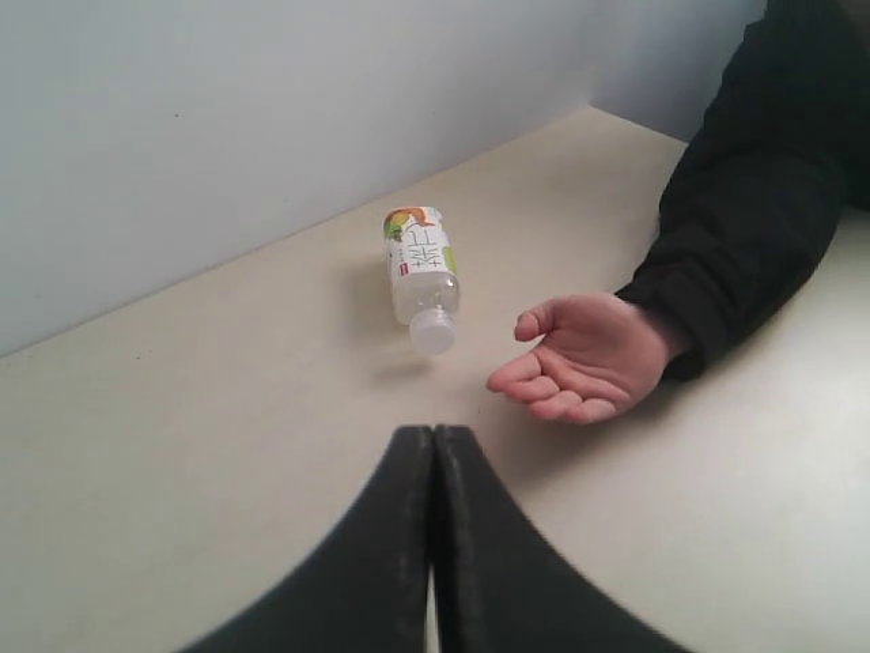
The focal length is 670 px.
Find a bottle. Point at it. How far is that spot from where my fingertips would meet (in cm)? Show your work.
Where the fingertips would meet: at (441, 474), depth ~ 12.0 cm
Bottle: at (424, 272), depth ~ 59.2 cm
Ahead = object depth - fingertip depth = 59.2 - 12.0 = 47.2 cm
Right of the fingertips ~ -0.8 cm
Down from the fingertips ~ -5.2 cm
Straight-line distance = sqrt(ahead**2 + right**2 + down**2) = sqrt(47.2**2 + (-0.8)**2 + (-5.2)**2) = 47.5 cm
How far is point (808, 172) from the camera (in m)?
0.646
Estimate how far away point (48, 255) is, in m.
0.574
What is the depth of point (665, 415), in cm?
54.5
